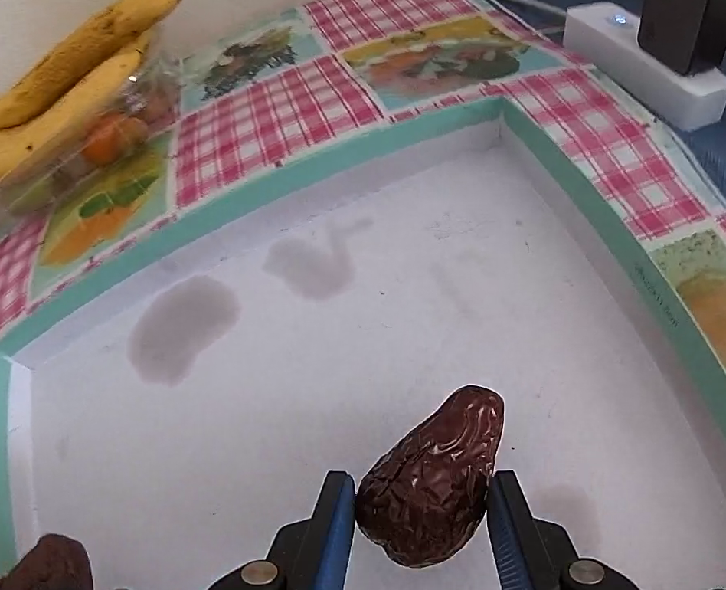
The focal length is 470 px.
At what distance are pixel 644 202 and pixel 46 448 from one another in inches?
12.46

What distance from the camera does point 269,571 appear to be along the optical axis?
7.4cm

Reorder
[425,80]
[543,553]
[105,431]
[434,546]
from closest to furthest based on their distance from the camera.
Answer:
1. [543,553]
2. [434,546]
3. [105,431]
4. [425,80]

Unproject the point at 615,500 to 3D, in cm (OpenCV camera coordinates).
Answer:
(8.2, 6.6, 12.7)

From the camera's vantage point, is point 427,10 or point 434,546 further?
point 427,10

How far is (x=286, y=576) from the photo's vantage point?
74mm

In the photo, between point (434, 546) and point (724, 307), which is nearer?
point (434, 546)

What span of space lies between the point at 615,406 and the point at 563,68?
206mm

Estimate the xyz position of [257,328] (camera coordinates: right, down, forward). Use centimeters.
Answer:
(-4.4, 1.3, 19.4)

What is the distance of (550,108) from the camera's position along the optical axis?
0.23 m

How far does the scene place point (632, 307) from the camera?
155mm

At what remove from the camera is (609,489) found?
0.426ft

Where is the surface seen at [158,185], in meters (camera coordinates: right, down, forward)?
(-0.127, -0.071, 0.267)

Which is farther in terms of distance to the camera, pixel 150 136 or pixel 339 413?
pixel 150 136

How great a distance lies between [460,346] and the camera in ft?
0.55

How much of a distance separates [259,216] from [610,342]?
0.519 ft

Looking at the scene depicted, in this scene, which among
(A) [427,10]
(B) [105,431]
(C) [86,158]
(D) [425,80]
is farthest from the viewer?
(A) [427,10]

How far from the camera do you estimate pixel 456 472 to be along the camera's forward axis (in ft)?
0.37

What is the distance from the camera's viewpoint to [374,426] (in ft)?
0.53

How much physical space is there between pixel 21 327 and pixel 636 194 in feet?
1.03

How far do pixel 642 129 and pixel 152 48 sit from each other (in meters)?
0.33

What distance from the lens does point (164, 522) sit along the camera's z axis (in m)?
0.16

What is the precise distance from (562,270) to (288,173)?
0.12 meters
